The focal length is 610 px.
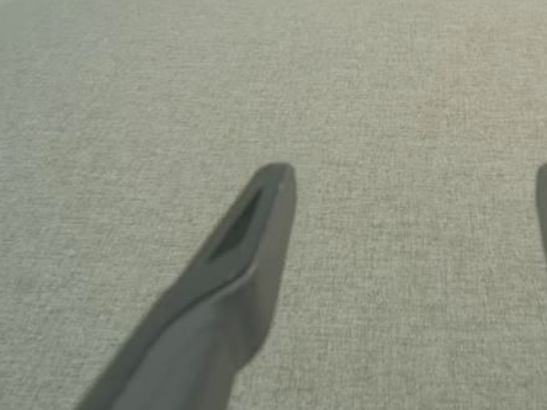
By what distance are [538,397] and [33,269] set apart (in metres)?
0.193

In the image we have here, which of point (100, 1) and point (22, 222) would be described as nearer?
point (22, 222)

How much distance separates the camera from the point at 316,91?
1.053 feet

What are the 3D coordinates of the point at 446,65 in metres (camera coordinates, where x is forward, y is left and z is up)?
(0.325, -0.098, 0.080)

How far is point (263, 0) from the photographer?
0.437 meters

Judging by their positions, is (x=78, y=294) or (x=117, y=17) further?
(x=117, y=17)

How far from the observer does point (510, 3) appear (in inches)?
15.44

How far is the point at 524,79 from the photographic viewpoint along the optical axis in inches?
12.05

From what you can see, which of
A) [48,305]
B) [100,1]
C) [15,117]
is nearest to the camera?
[48,305]

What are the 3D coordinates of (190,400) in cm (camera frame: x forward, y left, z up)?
(7.3, 0.9, -2.2)

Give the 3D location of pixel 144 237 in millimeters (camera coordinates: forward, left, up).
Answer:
(259, 50, -12)

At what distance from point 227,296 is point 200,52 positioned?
313 mm

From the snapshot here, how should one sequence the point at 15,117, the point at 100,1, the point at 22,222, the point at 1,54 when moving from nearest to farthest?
the point at 22,222
the point at 15,117
the point at 1,54
the point at 100,1

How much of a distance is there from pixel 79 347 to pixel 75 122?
14.4 cm

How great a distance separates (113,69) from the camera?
36.9cm

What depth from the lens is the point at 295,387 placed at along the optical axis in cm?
20.3

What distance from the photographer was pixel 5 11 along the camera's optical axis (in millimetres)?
496

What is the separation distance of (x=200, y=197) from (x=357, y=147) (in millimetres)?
75

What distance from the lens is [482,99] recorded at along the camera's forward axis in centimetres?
29.6

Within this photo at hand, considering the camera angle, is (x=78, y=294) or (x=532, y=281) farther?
(x=78, y=294)

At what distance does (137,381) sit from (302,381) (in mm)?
139

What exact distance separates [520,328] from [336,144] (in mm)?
124

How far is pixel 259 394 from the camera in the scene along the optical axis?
8.01 inches
